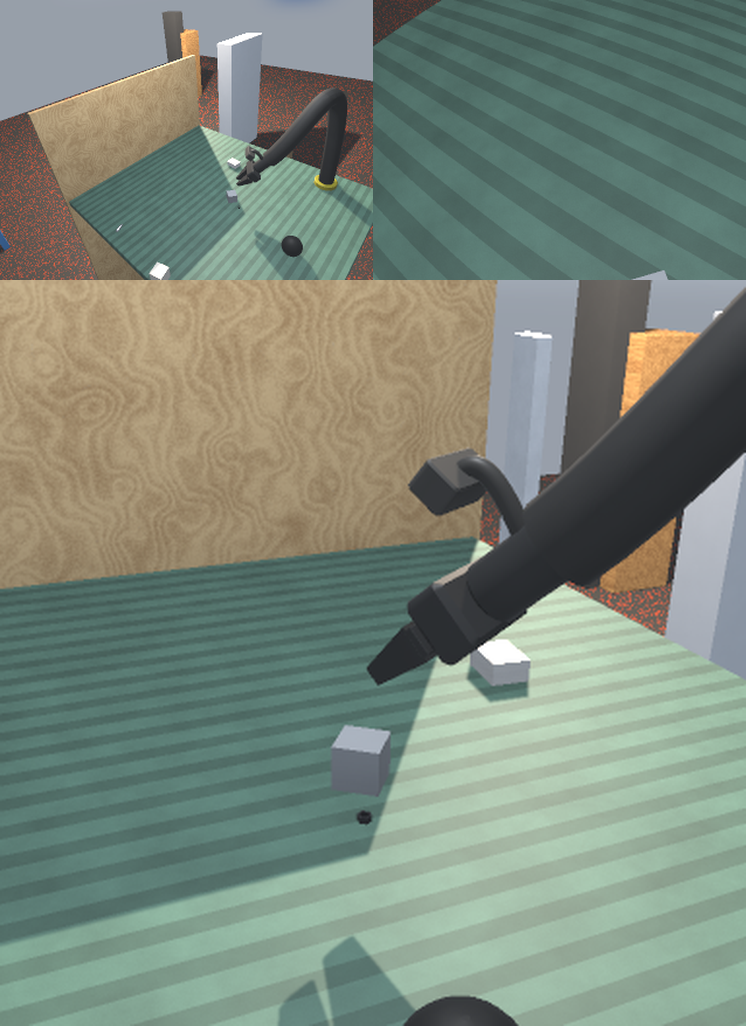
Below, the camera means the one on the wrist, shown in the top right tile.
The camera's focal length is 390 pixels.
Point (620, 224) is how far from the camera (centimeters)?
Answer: 25.3 centimeters
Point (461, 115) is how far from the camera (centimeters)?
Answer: 35.1 centimeters
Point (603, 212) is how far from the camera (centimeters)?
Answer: 26.1 centimeters
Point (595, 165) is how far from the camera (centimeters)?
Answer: 28.9 centimeters
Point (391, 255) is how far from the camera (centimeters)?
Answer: 26.5 centimeters
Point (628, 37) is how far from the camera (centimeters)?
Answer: 39.5 centimeters
